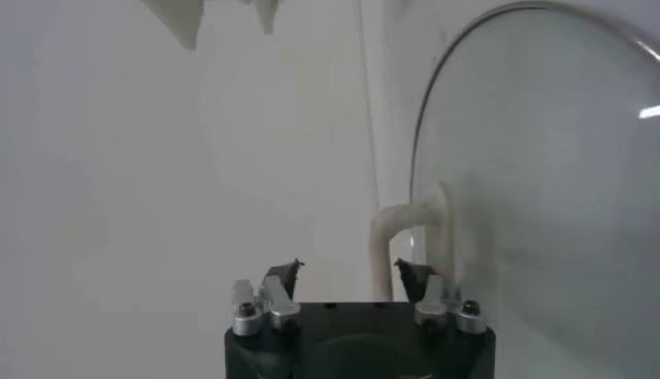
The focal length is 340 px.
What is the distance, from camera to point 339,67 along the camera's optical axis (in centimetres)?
53.9

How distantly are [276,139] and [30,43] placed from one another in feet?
1.255

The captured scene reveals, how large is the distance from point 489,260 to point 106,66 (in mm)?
579

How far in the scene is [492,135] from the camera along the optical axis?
0.580ft

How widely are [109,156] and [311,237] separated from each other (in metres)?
0.337

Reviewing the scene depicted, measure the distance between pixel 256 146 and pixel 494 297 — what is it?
0.429 m

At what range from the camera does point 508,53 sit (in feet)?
0.513

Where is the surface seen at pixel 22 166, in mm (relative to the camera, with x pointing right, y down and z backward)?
(-462, -37, -501)

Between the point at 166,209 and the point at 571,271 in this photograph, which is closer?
the point at 571,271

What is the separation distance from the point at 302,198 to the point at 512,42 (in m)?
0.429

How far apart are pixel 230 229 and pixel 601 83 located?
511 millimetres

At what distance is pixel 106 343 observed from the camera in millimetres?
529

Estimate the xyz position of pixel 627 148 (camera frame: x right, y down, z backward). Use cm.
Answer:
(9.0, -1.3, -10.2)

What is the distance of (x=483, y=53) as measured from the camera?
17.8cm

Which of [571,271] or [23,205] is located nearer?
[571,271]

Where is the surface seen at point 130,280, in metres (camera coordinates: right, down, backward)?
(-0.317, 0.141, -0.529)

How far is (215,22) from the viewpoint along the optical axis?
1.701 ft

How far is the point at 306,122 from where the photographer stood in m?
0.544

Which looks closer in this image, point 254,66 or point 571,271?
point 571,271

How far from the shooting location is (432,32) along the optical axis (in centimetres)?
24.7

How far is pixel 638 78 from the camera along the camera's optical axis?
0.319ft
